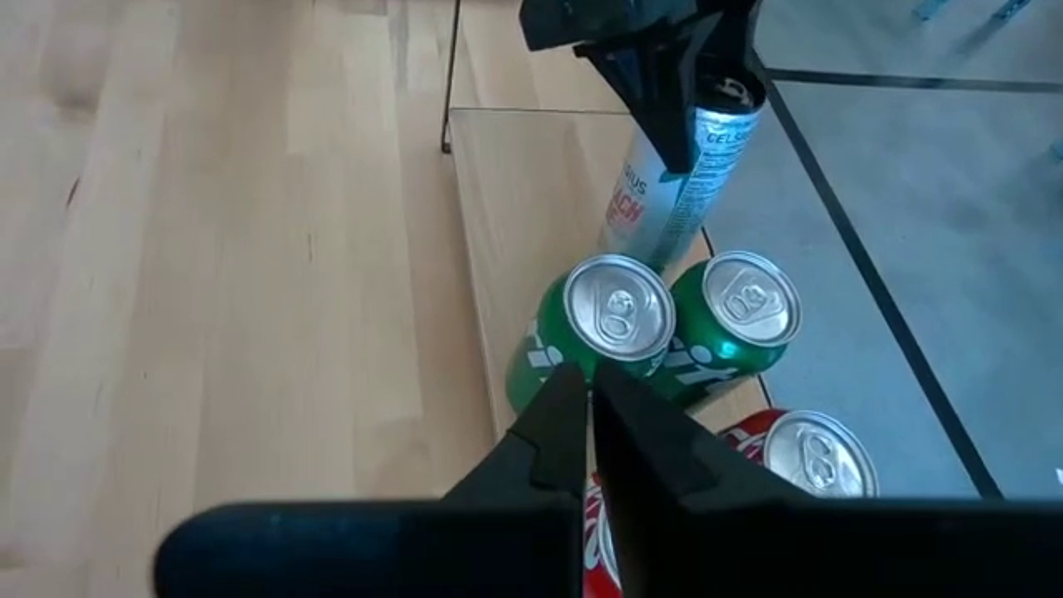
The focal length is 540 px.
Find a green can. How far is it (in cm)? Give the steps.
Location: (736, 298)
Edges: (686, 272), (747, 377)
Apparent size = sqrt((747 - 686)**2 + (377 - 272)**2) = 121 px
Real size ~ 6.0 cm
Distance = focal length * real size / apparent size = 540 * 6.0 / 121 = 26.8 cm
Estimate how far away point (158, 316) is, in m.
0.367
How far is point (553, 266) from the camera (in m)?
0.402
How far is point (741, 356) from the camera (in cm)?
26.1
